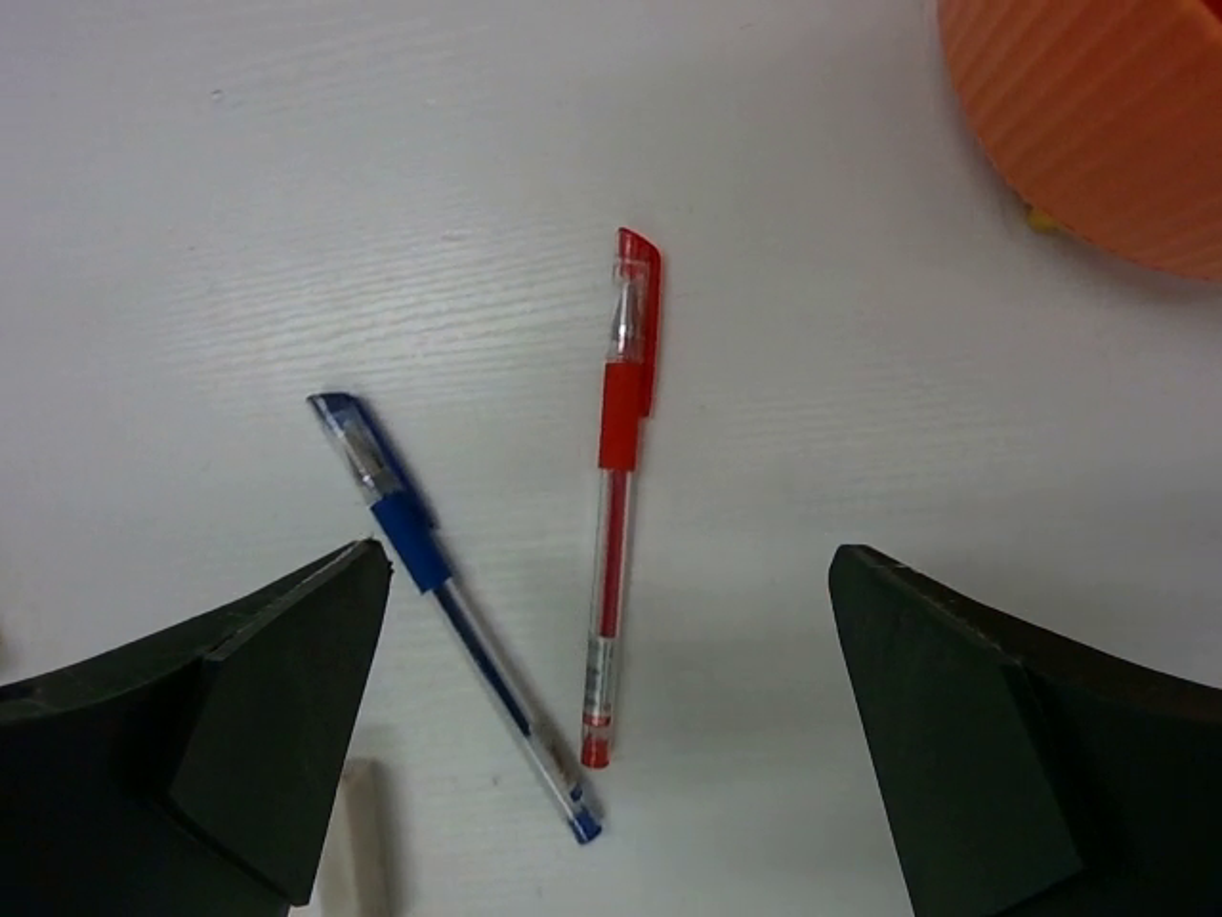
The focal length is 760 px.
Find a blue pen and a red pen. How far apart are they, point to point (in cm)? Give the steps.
Blue pen: pixel (396, 505), depth ~ 21.2 cm
Red pen: pixel (631, 371), depth ~ 20.4 cm
Offset in the image plane ~ 7.5 cm
Depth offset = 21.2 - 20.4 = 0.8 cm
Total distance = sqrt(offset in the image plane**2 + depth offset**2) = sqrt(7.5**2 + 0.8**2) = 7.5 cm
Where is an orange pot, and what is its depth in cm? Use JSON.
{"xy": [1093, 96], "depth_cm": 13.6}
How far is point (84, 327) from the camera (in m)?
0.23
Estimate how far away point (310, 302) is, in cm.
22.0
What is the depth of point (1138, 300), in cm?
19.6
